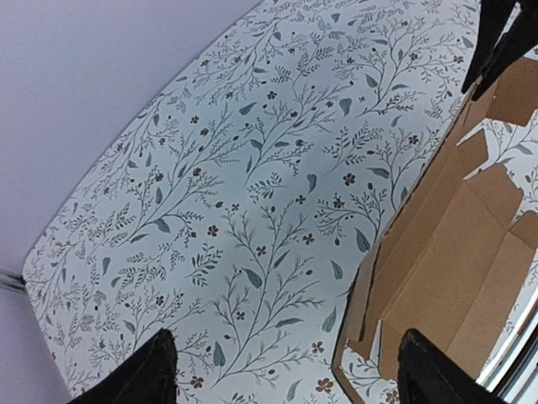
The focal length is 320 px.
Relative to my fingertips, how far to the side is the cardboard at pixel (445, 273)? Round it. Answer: 16 centimeters right, more or less.
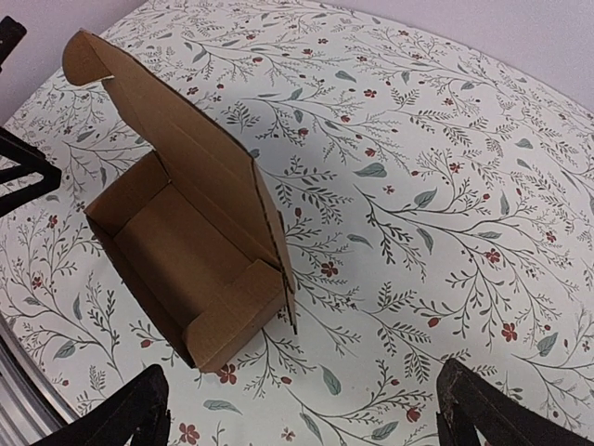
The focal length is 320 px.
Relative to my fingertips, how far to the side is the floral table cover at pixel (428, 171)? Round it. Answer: 14 centimeters right, more or less.
